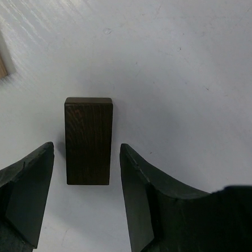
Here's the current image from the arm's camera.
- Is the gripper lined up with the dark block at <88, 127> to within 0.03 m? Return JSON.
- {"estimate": true}
